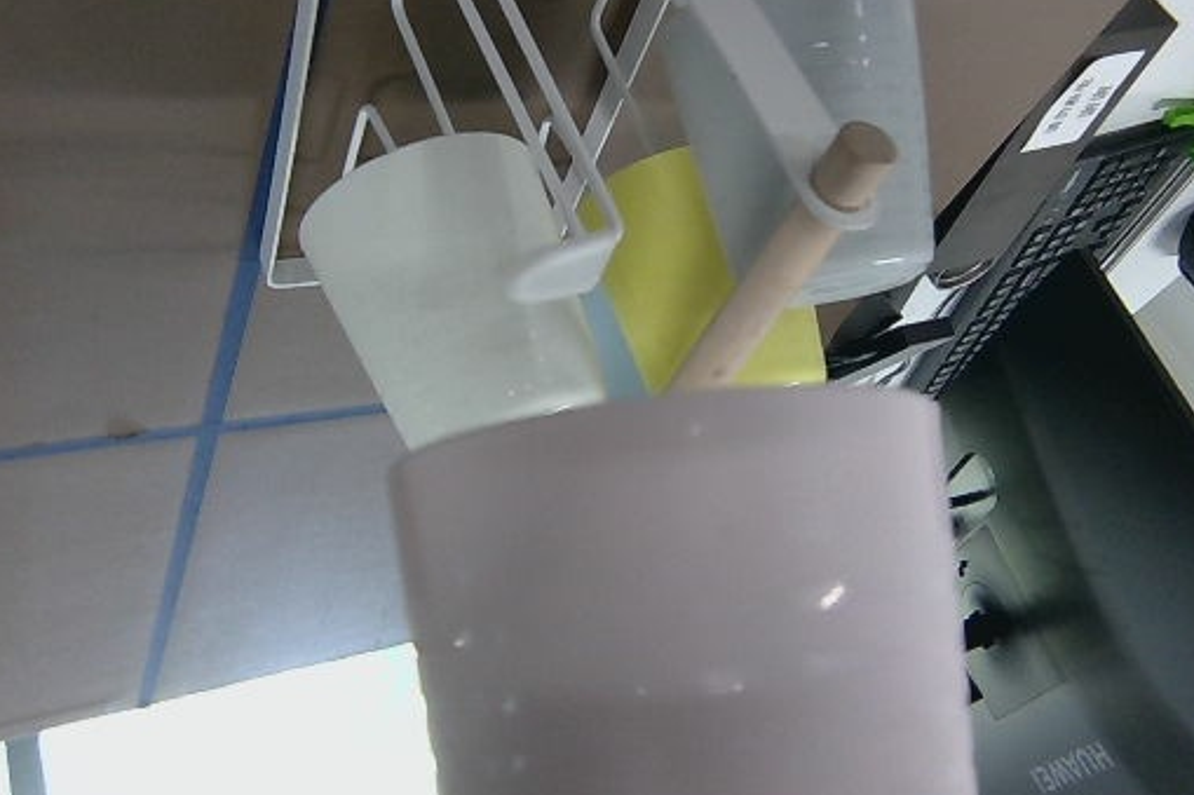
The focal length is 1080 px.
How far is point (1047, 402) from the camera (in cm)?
73.1
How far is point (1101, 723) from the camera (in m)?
0.730
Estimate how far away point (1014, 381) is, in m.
0.759
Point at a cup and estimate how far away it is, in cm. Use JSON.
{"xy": [686, 615], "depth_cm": 10.7}
